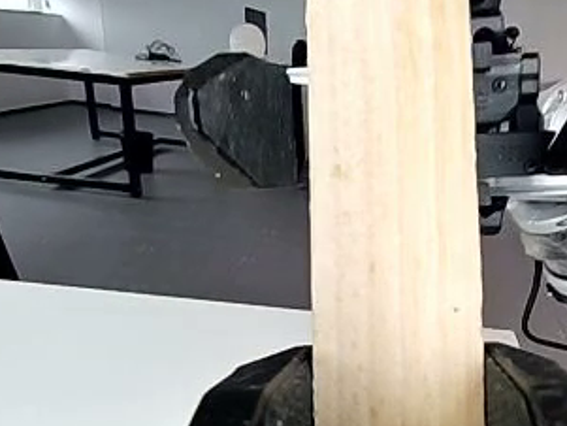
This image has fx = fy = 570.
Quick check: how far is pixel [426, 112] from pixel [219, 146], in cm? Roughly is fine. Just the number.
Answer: 9
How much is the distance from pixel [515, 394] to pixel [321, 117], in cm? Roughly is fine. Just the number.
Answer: 6
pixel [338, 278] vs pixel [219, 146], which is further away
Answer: pixel [219, 146]
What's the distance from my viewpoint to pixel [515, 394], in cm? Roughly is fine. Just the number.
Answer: 7
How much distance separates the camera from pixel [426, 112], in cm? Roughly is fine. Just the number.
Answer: 10
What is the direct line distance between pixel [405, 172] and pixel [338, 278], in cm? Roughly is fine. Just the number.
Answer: 2
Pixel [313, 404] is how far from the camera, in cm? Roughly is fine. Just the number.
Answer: 9
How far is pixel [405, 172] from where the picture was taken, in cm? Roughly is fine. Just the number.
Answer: 10
